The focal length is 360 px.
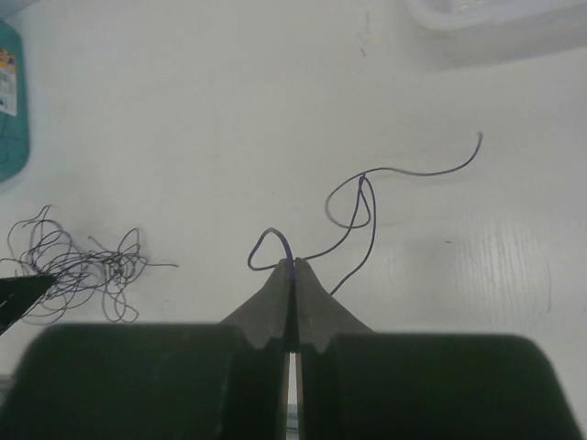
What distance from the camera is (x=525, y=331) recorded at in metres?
0.358

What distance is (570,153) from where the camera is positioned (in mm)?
367

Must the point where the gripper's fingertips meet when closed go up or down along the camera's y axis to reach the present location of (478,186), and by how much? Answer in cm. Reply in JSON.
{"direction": "up", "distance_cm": 5.3}

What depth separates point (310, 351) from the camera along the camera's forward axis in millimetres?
41

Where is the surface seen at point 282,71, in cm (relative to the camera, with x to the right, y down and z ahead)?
(-2.0, -20.4, 49.9)

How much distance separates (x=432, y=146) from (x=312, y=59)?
0.203 meters

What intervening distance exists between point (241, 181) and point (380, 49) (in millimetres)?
248

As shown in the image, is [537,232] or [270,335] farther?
[537,232]

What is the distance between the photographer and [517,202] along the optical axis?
377 mm

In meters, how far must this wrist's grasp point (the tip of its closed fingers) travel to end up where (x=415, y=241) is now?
0.278

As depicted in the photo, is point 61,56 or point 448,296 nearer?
point 448,296

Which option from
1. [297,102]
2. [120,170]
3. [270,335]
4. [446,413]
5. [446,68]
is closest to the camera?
[446,413]

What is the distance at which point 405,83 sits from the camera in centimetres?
43.6

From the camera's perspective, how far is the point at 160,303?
0.523 metres

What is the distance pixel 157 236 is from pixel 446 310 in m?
0.409

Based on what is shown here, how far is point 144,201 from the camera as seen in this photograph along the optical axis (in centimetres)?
55.6

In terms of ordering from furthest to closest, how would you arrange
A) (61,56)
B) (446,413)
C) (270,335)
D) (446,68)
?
(61,56) → (446,68) → (270,335) → (446,413)

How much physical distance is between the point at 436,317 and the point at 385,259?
80 millimetres

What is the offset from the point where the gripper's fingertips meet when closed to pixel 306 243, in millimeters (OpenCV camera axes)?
(14, 13, 294)

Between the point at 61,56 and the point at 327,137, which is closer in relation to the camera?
the point at 327,137

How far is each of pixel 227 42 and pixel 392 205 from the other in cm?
35.3

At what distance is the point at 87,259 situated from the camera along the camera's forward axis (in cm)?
58.5

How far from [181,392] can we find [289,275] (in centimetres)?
8.7

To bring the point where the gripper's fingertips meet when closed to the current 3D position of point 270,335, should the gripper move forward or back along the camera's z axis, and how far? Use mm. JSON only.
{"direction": "back", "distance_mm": 82}

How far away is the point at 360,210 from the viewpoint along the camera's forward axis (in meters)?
0.421

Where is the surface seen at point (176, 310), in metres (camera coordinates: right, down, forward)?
(-0.173, 0.132, 0.513)

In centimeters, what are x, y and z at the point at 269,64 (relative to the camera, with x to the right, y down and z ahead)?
(-3.9, -21.9, 50.8)
